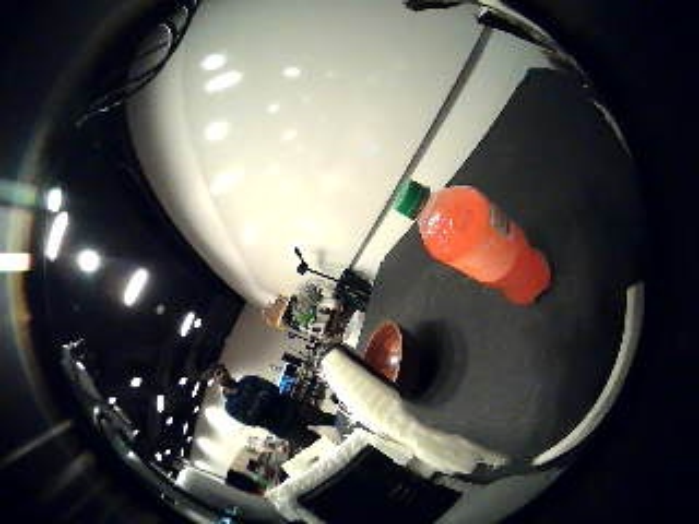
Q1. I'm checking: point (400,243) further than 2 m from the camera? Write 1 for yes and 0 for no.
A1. 0

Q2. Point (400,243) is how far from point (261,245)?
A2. It's about 1.283 m.

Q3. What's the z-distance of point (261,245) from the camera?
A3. About 1.486 m from the camera.

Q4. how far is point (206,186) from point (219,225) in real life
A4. 0.563 m or so.

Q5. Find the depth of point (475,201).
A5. The depth is 0.105 m.

